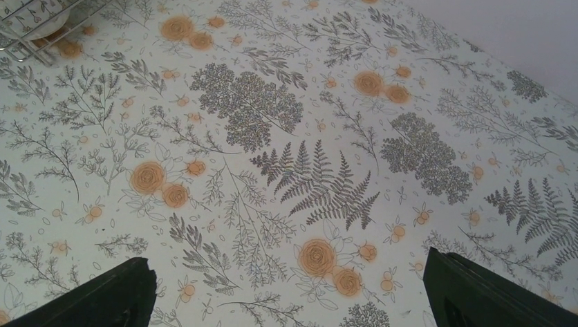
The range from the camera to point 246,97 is 0.387 m.
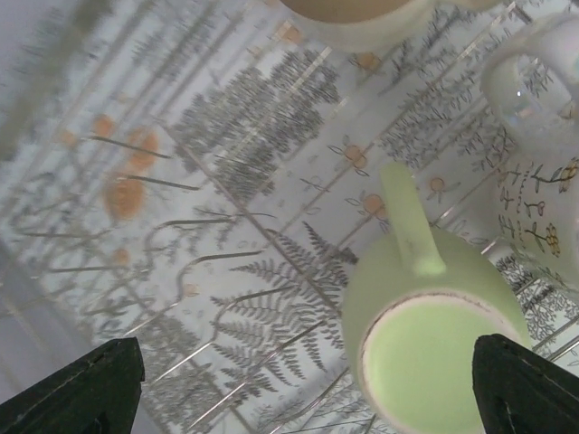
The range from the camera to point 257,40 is 0.272 m.
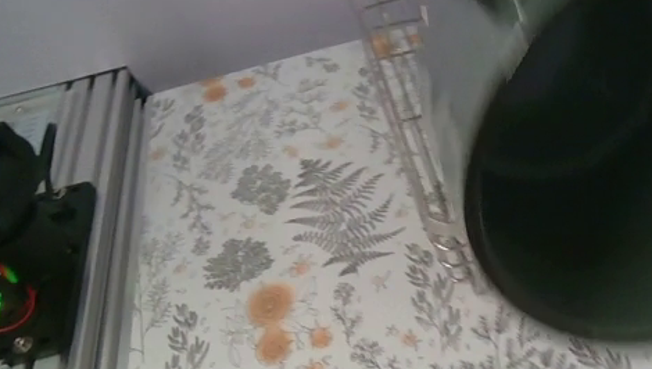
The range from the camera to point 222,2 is 0.757 m.
